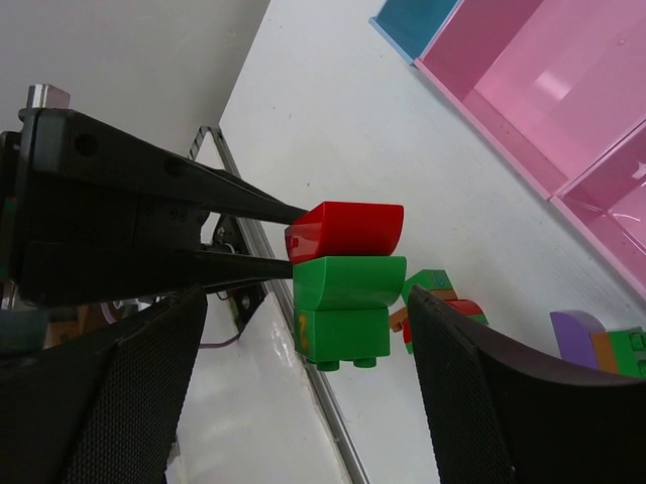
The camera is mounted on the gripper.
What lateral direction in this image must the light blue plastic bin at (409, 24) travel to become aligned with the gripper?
left
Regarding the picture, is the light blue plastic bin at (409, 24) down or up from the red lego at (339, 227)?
up
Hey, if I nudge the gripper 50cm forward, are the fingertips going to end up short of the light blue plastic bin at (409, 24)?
nope
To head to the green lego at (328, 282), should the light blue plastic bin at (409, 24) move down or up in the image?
down
